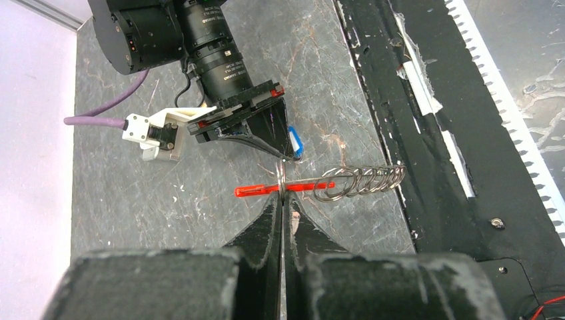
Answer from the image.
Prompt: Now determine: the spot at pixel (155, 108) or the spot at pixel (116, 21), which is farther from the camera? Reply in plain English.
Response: I think the spot at pixel (155, 108).

